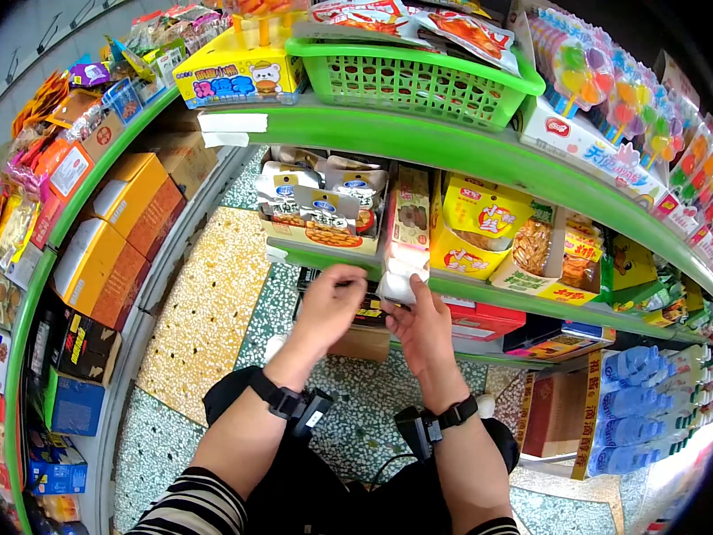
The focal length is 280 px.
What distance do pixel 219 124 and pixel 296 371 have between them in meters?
0.272

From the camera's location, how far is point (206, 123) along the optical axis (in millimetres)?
215

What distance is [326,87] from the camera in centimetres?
18.4

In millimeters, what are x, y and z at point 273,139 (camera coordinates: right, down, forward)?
(-80, -125, 238)

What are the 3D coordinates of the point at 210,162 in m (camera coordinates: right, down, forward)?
(-0.570, -0.415, 0.912)

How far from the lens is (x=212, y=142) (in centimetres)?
23.5

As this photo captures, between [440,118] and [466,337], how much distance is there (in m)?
0.593

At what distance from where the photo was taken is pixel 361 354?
0.815m

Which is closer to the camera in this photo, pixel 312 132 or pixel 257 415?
pixel 312 132

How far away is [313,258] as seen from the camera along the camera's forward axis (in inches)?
17.87

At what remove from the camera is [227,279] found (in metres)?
0.921

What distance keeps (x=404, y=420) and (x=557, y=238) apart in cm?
37.2

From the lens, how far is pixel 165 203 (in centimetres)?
76.7

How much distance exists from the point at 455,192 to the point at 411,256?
4.55 inches

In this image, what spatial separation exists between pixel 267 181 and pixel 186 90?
185 mm

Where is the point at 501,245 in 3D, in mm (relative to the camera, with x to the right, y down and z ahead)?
(203, -31, 343)

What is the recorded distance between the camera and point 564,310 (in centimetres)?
43.3

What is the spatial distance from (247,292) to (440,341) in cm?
76.6

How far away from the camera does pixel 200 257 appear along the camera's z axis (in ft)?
3.111
